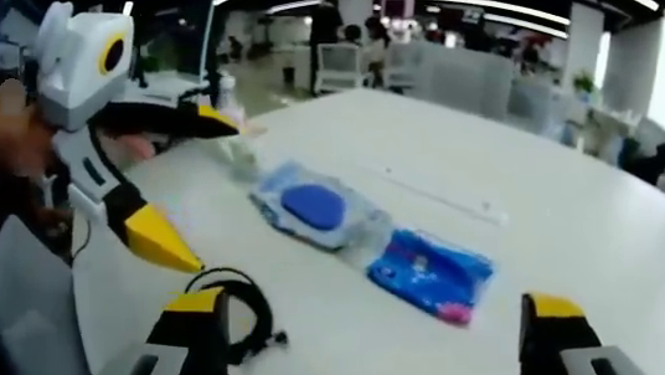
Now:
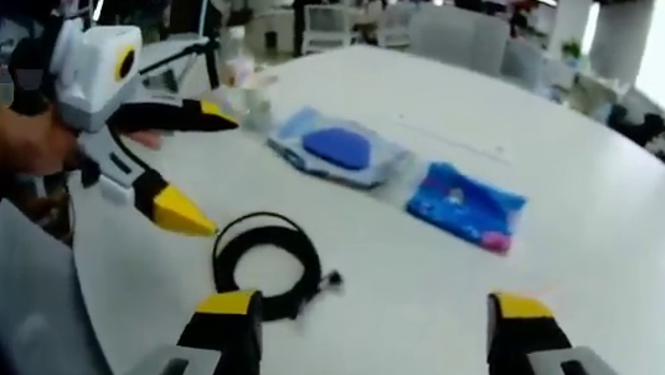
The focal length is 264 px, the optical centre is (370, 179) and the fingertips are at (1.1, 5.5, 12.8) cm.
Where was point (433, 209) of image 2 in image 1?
[394, 276]
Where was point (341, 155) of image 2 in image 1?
[313, 214]
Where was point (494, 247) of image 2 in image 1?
[452, 319]
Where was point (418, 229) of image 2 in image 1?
[376, 295]
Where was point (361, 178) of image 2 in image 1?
[326, 240]
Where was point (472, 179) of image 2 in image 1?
[436, 247]
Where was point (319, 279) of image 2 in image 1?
[268, 335]
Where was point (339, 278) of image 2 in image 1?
[286, 338]
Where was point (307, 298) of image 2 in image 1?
[253, 351]
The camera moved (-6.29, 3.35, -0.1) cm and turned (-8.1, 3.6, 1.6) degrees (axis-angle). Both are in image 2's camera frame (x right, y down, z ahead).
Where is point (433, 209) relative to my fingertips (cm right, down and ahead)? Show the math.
Match in image 1: (394, 276)
Lens distortion: small
Without the rotation = (394, 276) rotated by (8.1, -3.6, -1.6) degrees = (379, 235)
Shift in x = 379 - 433 = -54 px
Pixels from centre = 379 - 370 = 9 px
Depth = (focal length * move right - pixels from centre * move ahead) / shift = (264 * (-6.29) - 9 * (-0.1)) / (-54) = (-1660.56 - (-0.9)) / (-54) = -1659.66 / (-54) = 30.7 cm
Right of the camera ≈ 7.6 cm
Down from the camera ≈ 3.6 cm
Offset = (right, down, depth) - fingertips = (7.6, 3.6, 30.7) - (1.1, 5.5, 12.8) = (6.5, -1.9, 17.9) cm
Would the fingertips close on that exact spot? no
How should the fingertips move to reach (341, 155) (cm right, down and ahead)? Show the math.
Match in image 1: (313, 214)
Lens distortion: small
Without the rotation = (313, 214) rotated by (8.1, -3.6, -1.6) degrees = (296, 179)
Shift in x = 296 - 341 = -45 px
Pixels from centre = 296 - 370 = -74 px
Depth = (focal length * move right - pixels from centre * move ahead) / shift = (264 * (-6.29) - (-74) * (-0.1)) / (-45) = (-1660.56 - 7.4) / (-45) = -1667.96 / (-45) = 37.1 cm
Right of the camera = (x - centre x) * depth / focal length = (341 - 370) * 37.1 / 264 = -4.1 cm
Down from the camera = (y - centre y) * depth / focal length = (155 - 179) * 37.1 / 264 = -3.4 cm
Offset = (right, down, depth) - fingertips = (-4.1, -3.4, 37.1) - (1.1, 5.5, 12.8) = (-5.2, -8.9, 24.3) cm
Would the fingertips close on that exact spot? no
